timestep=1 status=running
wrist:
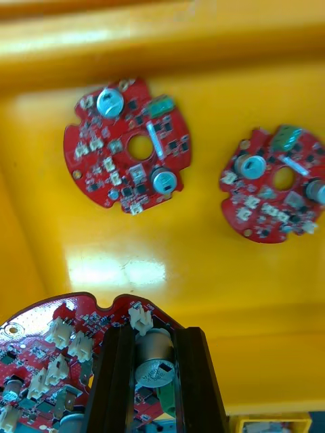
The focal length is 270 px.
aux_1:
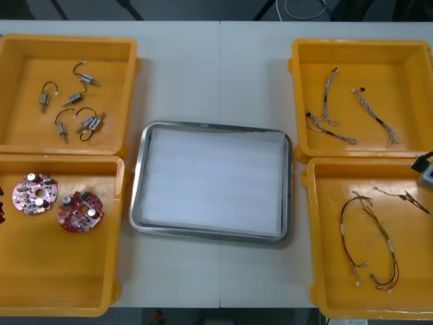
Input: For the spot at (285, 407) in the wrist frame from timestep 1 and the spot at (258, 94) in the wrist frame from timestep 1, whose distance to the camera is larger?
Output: spot at (285, 407) in the wrist frame from timestep 1
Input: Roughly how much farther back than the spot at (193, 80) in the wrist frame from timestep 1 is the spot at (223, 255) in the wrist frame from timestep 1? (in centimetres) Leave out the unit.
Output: 5.9
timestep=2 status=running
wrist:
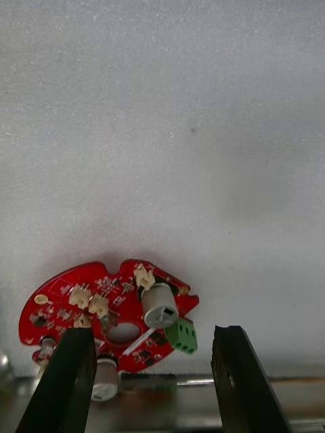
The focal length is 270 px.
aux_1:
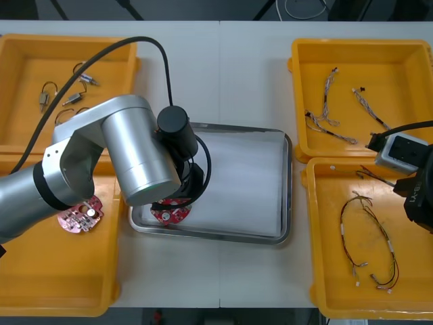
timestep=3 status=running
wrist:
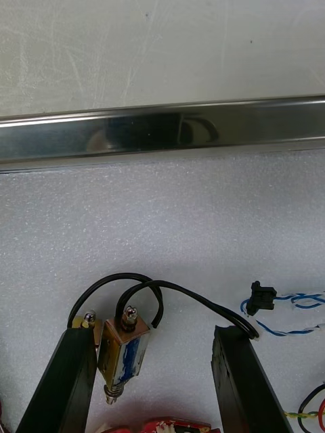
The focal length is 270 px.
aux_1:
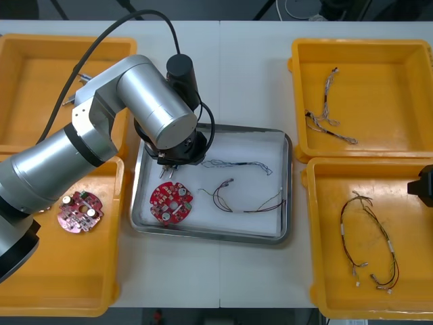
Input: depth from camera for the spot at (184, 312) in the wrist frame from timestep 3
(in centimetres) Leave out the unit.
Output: 12.5
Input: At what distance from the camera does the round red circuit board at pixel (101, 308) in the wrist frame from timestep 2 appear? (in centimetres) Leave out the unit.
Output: 12.6
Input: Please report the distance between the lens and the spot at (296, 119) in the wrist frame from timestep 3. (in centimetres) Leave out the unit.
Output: 7.5
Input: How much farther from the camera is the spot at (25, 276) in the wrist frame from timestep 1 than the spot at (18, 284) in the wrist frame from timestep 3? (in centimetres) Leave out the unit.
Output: 11.2
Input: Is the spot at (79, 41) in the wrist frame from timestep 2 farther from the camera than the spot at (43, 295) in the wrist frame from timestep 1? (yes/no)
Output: No
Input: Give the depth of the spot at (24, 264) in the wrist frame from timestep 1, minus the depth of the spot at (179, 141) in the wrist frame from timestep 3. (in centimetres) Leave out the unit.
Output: 15.3
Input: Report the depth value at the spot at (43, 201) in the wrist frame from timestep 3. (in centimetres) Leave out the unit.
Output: 10.4
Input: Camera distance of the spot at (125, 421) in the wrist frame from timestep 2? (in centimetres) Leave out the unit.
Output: 15.2
